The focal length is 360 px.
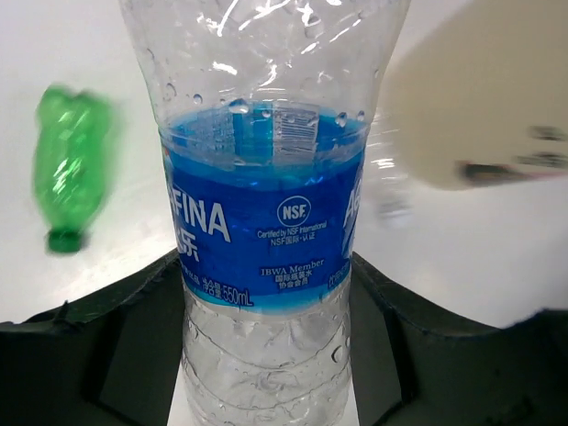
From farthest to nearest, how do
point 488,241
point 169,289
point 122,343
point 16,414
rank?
point 488,241
point 169,289
point 122,343
point 16,414

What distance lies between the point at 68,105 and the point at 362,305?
13.37 inches

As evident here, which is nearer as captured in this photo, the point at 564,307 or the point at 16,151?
the point at 16,151

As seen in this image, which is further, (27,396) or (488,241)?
(488,241)

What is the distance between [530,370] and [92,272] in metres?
0.410

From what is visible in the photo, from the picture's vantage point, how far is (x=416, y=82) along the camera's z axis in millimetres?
371

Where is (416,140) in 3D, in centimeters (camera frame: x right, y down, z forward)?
(14.3, -7.9, 39.0)

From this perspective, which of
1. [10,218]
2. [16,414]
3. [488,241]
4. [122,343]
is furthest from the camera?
[488,241]

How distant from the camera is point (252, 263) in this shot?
0.305 ft

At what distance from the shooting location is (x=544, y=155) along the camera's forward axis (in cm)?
28.9

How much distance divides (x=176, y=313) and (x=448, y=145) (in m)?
0.322

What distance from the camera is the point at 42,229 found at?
36.7 centimetres

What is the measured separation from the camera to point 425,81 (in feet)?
1.165

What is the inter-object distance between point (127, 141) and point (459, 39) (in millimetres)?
338

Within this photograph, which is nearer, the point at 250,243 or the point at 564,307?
the point at 250,243

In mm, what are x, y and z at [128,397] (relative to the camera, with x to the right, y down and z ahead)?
(-37, 43, 84)

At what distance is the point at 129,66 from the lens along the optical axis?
0.391m

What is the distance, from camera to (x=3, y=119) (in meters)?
0.363

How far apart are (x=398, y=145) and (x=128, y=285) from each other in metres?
0.382

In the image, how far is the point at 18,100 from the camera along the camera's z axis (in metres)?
0.367

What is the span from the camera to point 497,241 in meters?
0.483

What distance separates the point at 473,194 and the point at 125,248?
43.8cm

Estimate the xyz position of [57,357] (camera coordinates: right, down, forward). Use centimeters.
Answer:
(-3.6, 2.3, 5.7)
